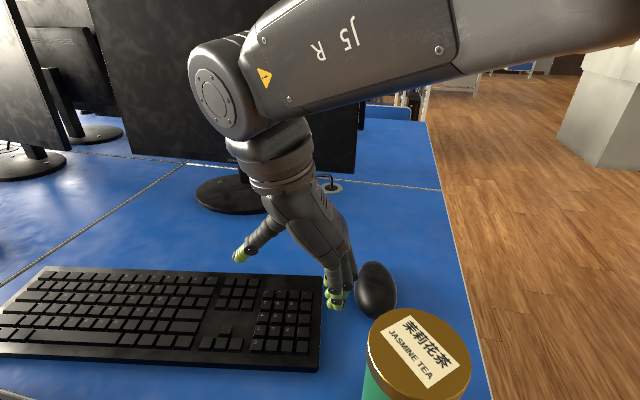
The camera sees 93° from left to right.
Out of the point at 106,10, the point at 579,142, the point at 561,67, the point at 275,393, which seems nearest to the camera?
the point at 275,393

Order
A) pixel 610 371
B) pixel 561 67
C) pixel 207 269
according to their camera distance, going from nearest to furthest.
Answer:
pixel 207 269
pixel 610 371
pixel 561 67

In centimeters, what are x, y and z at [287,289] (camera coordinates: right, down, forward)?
(-4.7, 12.8, 43.4)

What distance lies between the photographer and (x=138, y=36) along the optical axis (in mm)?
551

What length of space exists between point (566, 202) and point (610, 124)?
1005 millimetres

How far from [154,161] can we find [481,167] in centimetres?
258.2

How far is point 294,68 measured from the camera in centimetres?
15.4

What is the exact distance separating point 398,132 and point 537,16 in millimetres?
1050

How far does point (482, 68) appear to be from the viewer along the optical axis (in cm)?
10.4

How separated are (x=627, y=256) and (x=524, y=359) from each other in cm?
106.9

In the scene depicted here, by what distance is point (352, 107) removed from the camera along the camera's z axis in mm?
534

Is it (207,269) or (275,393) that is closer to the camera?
(275,393)

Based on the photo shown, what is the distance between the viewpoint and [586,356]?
1153 mm

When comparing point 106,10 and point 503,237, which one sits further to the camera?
point 503,237

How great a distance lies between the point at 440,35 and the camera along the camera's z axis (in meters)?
0.103

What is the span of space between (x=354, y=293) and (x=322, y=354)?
10.1 centimetres

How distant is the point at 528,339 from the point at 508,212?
40.25 inches

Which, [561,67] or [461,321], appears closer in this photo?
[461,321]

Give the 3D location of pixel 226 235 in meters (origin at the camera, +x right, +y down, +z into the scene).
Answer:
(-0.176, 0.067, 0.569)

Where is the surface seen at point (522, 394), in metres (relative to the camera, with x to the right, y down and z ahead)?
(0.692, 0.665, 1.036)

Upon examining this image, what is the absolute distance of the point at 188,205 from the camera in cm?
66.1

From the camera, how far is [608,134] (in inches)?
99.13

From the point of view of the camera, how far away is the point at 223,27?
0.515 metres
